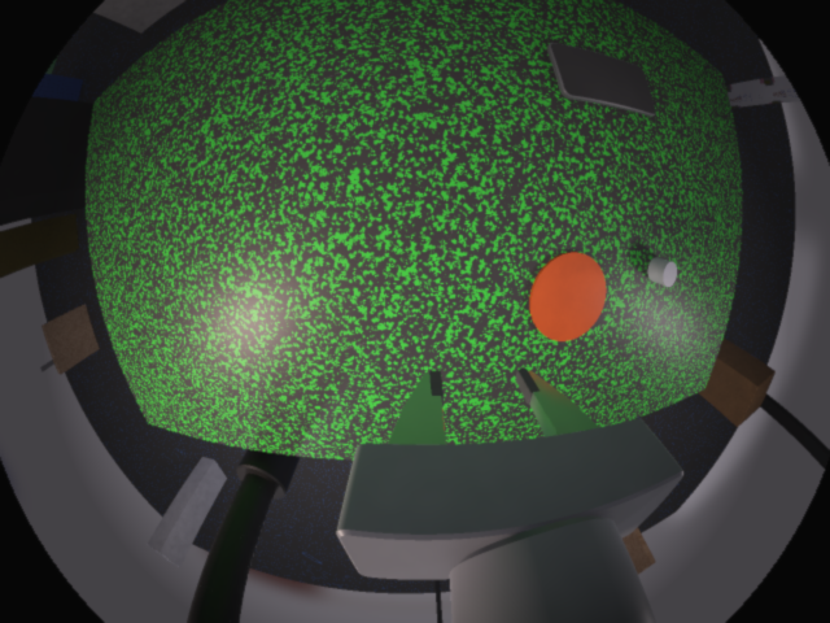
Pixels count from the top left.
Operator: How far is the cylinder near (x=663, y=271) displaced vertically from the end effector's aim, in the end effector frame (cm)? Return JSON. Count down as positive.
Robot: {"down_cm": -5.6}
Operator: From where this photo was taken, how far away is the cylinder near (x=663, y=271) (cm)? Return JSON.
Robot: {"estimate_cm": 21.3}
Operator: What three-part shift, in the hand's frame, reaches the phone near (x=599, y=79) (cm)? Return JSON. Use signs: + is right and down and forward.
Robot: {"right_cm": 15.2, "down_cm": -25.7, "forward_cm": 10.5}
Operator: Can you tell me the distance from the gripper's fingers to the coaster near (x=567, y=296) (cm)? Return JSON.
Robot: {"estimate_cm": 15.6}
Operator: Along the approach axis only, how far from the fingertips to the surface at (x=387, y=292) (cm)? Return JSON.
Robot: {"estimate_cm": 10.5}
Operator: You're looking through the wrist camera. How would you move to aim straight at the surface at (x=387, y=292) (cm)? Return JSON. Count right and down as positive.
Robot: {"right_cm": -6.4, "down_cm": -2.0}
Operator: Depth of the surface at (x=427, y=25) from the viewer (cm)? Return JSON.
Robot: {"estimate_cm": 15.7}
